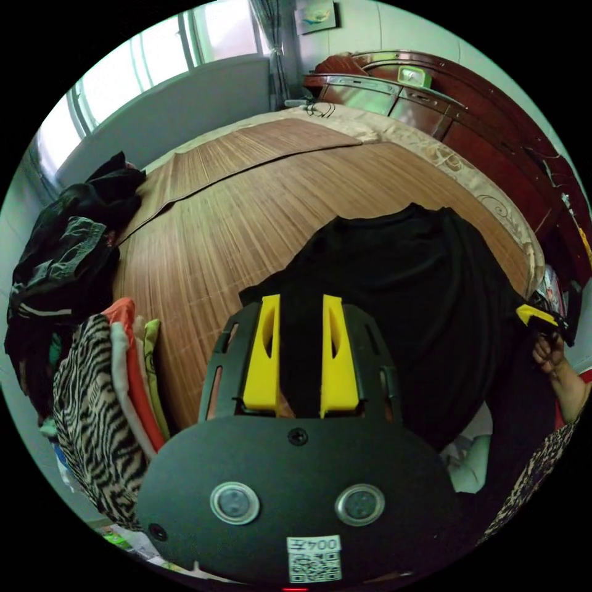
Operator: Tell which is farther away: the point at <180, 237> or the point at <353, 259>.
Robot: The point at <180, 237>.
Operator: At what distance from the camera does the point at <172, 272> appear? Round it.
Robot: 29 cm.
Operator: In this picture, how far from the camera is the point at <389, 314>? Round it.
Robot: 23 cm.
Operator: Roughly how far is the point at <172, 272> from the point at <353, 259> in the actual scene? Round it.
Robot: 34 cm.
